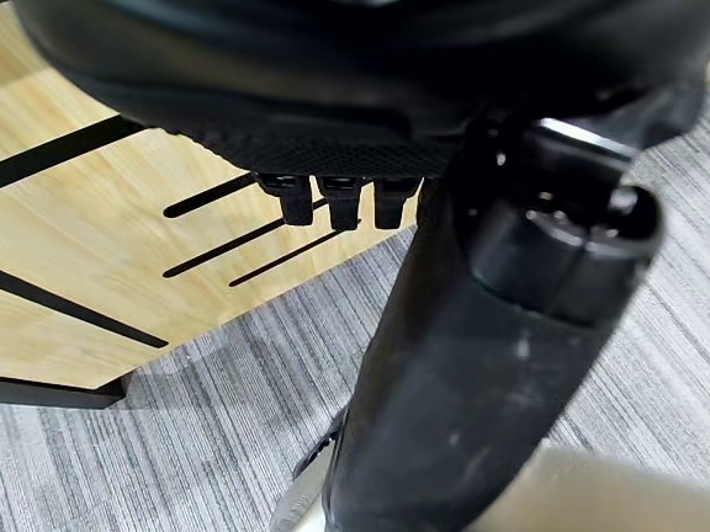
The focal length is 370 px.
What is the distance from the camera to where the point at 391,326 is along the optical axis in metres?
0.070

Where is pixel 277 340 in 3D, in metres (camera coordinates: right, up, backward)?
(-0.139, -0.135, -0.690)

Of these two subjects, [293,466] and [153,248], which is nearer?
[153,248]

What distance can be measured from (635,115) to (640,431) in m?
0.780

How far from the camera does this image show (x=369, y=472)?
0.082m

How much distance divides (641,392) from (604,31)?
0.801 meters

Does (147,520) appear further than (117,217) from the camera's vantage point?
Yes

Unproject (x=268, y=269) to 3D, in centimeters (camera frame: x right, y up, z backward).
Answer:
(-12.1, -0.4, -53.6)

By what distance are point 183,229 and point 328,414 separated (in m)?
0.431

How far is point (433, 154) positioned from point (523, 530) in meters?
0.086

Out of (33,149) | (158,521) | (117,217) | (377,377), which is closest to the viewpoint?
(377,377)

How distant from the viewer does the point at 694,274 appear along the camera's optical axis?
0.709m

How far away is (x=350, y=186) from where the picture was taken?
0.448 feet

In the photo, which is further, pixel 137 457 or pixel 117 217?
pixel 137 457

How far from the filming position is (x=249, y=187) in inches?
13.30

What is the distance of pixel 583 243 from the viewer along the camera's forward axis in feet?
0.146

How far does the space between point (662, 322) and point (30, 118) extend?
2.959 feet

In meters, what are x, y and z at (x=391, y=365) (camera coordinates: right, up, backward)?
(0.007, -0.018, -0.069)

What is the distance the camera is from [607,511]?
81 mm

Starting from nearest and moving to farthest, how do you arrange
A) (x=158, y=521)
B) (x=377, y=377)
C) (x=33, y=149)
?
1. (x=377, y=377)
2. (x=33, y=149)
3. (x=158, y=521)

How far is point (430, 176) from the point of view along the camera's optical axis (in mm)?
86

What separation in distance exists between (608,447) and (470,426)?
0.728 m

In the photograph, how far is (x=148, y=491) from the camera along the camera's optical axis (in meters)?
0.616
